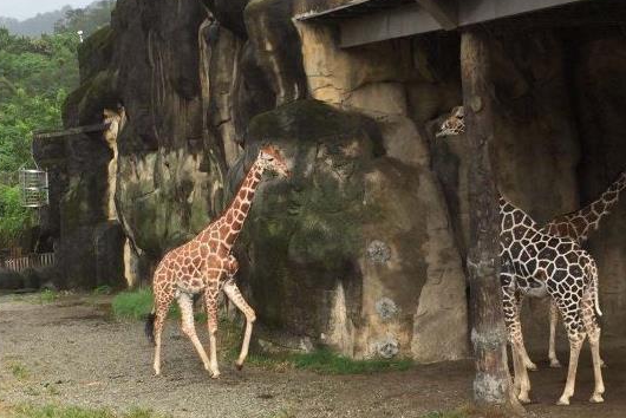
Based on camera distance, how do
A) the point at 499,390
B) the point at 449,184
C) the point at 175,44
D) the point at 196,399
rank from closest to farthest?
the point at 499,390, the point at 196,399, the point at 449,184, the point at 175,44

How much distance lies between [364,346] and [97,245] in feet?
49.5

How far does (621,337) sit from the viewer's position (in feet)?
39.4

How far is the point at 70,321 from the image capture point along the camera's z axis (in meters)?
18.5

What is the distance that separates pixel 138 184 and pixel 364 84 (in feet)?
36.3

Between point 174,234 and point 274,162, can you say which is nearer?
point 274,162

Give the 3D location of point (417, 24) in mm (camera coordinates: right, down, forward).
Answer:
(1174, -2075, 10301)

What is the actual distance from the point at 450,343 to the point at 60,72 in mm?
49851

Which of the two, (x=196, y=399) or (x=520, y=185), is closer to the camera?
(x=196, y=399)

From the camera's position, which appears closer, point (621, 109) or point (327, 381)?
point (327, 381)

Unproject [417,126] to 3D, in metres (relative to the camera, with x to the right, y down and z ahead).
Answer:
(1.43, -1.12, 12.58)

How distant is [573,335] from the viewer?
880 centimetres

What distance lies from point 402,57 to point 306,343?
163 inches

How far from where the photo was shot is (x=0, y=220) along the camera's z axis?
38.0 metres

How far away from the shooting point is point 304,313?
37.3 ft

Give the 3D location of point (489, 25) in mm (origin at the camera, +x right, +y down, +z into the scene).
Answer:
(1782, -1853, 9251)

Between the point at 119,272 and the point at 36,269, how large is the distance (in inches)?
225

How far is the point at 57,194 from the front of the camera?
28.1 metres

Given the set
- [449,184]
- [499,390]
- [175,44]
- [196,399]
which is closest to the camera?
[499,390]

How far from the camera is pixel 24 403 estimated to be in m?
10.3

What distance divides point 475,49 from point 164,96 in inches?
504

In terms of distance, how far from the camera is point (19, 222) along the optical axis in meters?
35.8

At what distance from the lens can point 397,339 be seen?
11093mm
